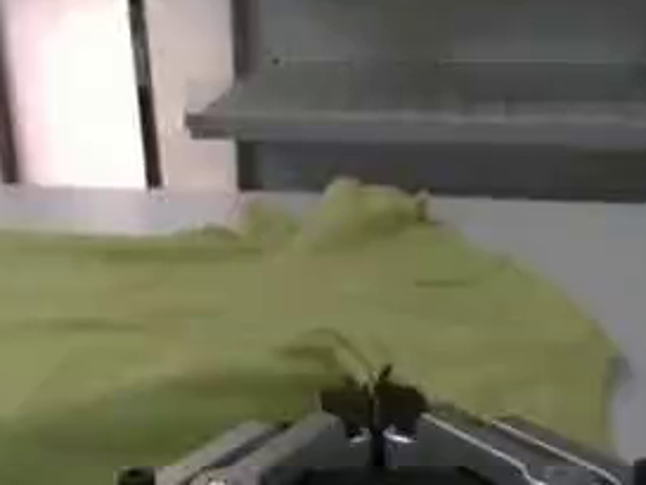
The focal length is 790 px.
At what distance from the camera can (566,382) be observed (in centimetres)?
34.2

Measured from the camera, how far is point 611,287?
0.438 metres

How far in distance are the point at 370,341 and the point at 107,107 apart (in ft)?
5.236

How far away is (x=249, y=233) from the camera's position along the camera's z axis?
523 mm

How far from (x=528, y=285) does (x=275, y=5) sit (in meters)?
1.146

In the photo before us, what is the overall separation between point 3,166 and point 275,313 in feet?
5.673

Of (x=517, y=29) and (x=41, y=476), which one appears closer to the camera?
(x=41, y=476)

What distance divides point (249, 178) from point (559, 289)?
46.21 inches

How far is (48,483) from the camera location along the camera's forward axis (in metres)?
0.291

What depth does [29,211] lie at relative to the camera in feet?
1.943

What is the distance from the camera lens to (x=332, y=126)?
112.9 centimetres

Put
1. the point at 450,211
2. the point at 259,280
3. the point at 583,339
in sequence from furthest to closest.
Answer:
the point at 450,211, the point at 259,280, the point at 583,339

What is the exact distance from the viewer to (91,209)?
0.595m

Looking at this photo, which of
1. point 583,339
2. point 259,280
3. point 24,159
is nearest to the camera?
point 583,339

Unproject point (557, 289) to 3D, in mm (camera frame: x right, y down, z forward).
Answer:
(130, 26, 430)

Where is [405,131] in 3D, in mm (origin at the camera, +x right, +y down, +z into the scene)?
(119, -159, 1116)

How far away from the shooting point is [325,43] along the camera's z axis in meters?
1.469

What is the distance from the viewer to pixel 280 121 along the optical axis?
1.142 m

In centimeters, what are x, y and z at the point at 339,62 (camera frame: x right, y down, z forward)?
(3.2, -33.8, 147.4)

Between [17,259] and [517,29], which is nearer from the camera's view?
[17,259]

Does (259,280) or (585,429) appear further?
(259,280)

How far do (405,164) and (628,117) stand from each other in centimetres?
48.6

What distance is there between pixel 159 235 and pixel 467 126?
26.42 inches
